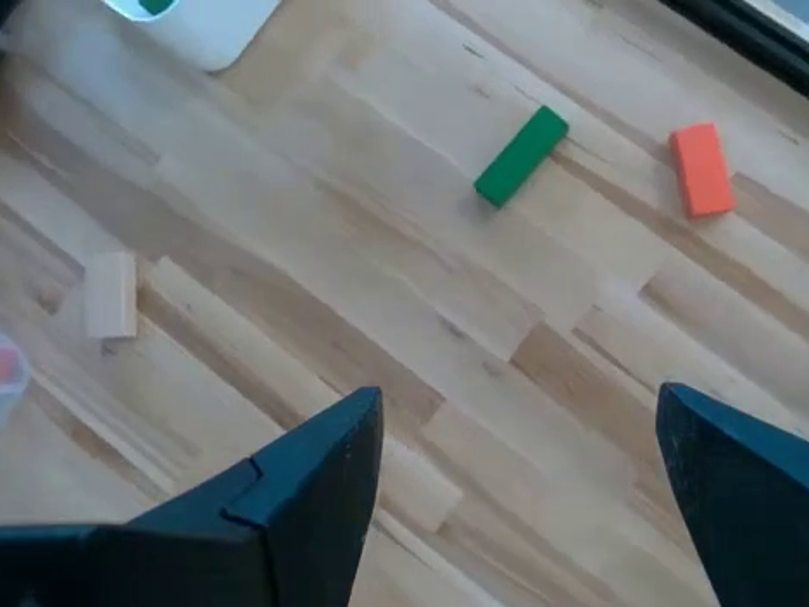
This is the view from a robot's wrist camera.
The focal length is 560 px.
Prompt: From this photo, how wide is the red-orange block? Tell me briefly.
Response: 34 mm wide.

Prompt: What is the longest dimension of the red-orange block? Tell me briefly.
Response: About 64 mm.

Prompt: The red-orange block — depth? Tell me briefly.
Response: The depth is 376 mm.

